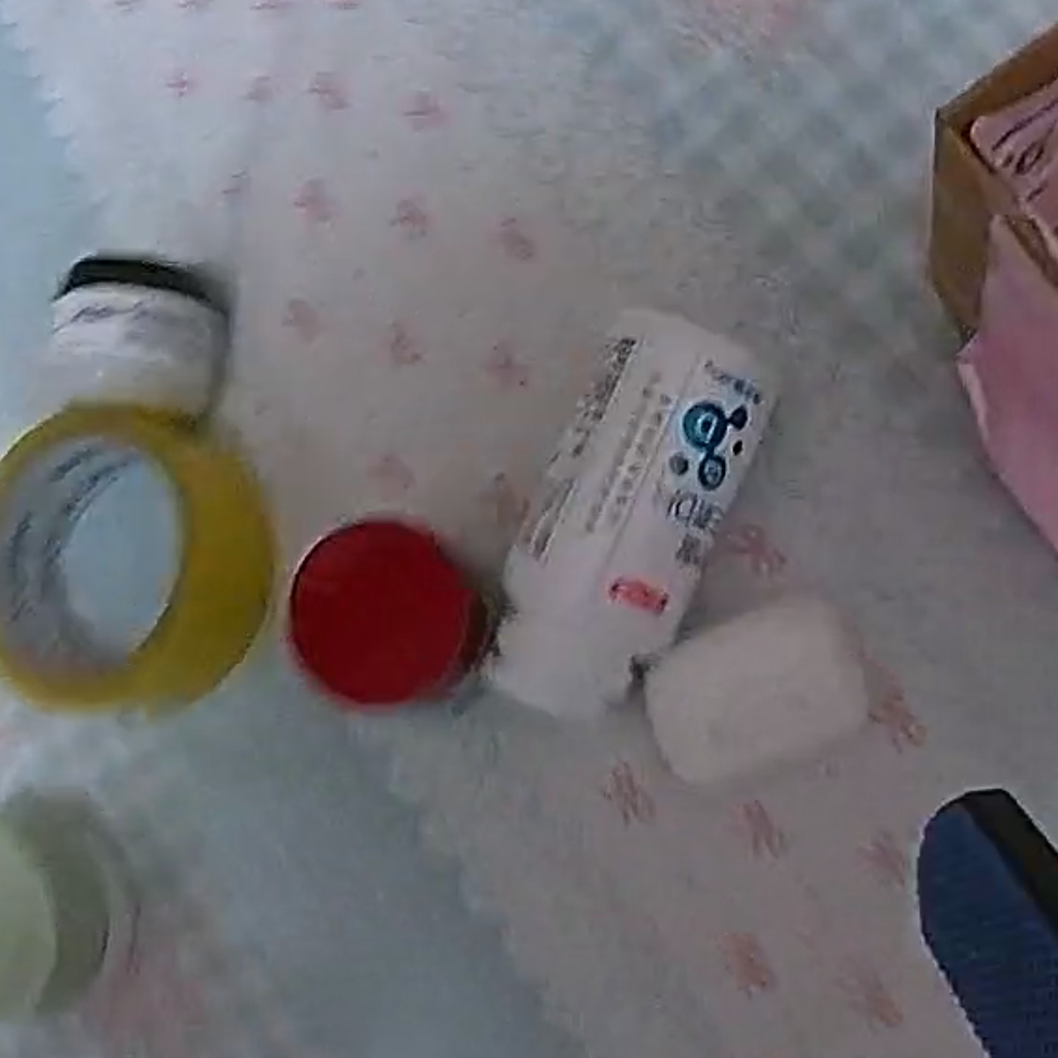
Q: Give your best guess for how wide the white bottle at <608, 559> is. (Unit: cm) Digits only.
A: 4.7
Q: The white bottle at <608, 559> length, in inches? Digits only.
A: 4.3
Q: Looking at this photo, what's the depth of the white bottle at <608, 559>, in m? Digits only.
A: 0.283
